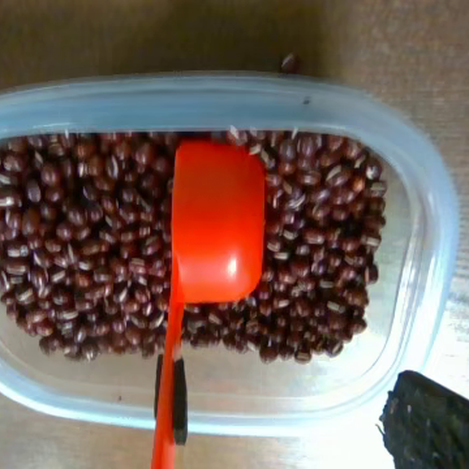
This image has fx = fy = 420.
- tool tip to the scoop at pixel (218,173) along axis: 2.2 in.
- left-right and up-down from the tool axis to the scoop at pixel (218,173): Right 0.3 in / up 1.3 in.
